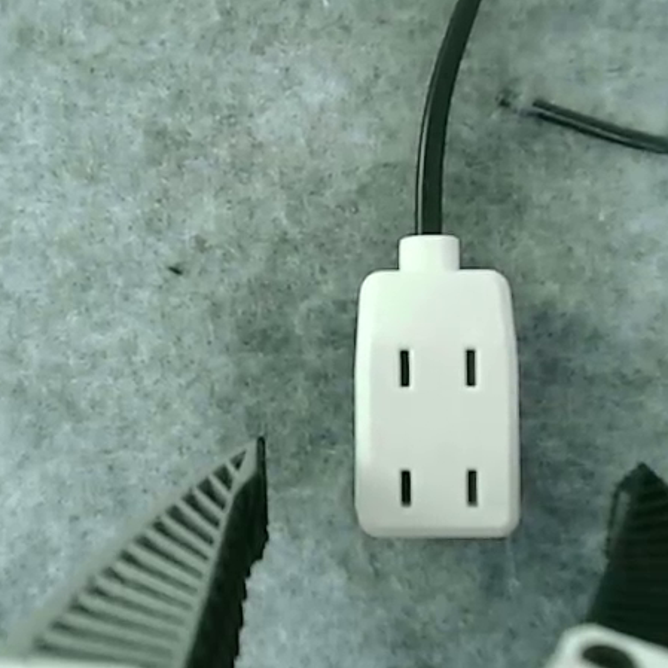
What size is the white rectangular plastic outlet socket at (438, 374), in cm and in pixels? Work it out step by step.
Real size ≈ 5.2 cm
Edges: (438, 235), (438, 536)
Size in pixels = 536 − 235 = 301 px
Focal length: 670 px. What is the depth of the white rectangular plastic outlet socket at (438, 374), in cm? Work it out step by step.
Depth = focal length × real size ÷ size in pixels = 670 × 5.2 ÷ 301 = 11.6 cm
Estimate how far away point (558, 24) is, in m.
0.142
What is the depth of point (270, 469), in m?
0.142
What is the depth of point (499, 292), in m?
0.117
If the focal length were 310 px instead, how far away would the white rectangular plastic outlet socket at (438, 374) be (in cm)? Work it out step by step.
Depth = focal length × real size ÷ size in pixels = 310 × 5.2 ÷ 301 = 5.4 cm
